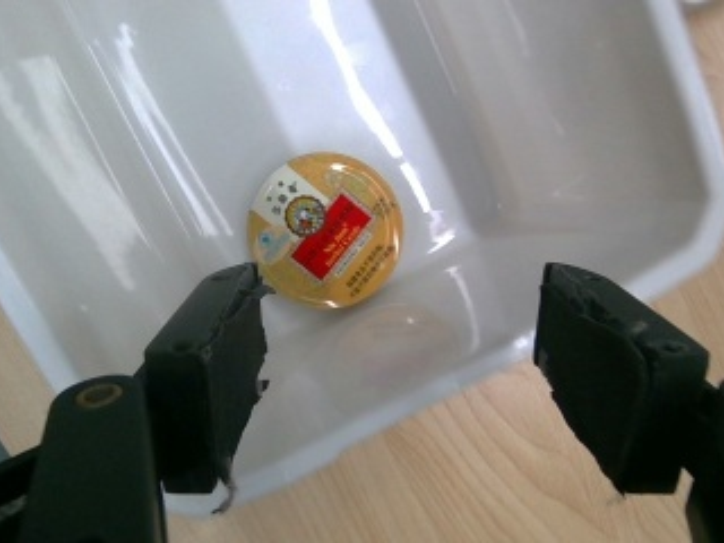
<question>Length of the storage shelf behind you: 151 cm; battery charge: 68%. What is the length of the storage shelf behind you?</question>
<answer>151 cm</answer>
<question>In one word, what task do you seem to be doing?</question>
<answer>Grasping</answer>
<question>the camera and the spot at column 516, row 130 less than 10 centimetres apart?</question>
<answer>no</answer>
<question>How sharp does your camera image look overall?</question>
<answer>Slightly soft and blurry</answer>
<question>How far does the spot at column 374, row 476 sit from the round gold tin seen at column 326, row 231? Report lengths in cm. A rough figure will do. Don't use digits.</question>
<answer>thirteen centimetres</answer>
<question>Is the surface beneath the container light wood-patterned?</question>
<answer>Yes, it has a light wood-grain look.</answer>
